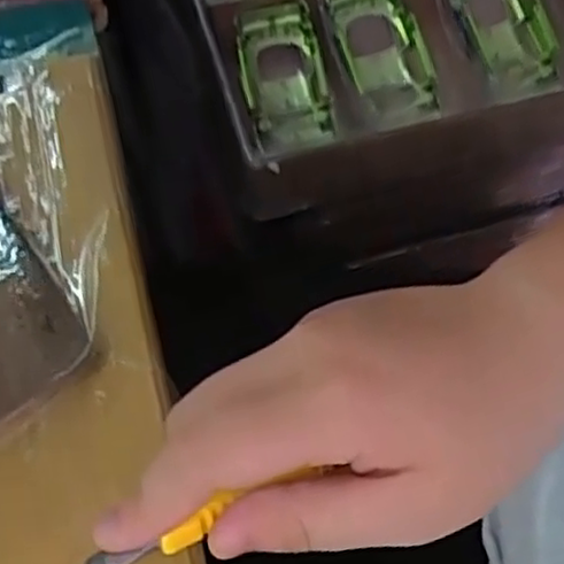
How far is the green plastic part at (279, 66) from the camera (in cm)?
53.9
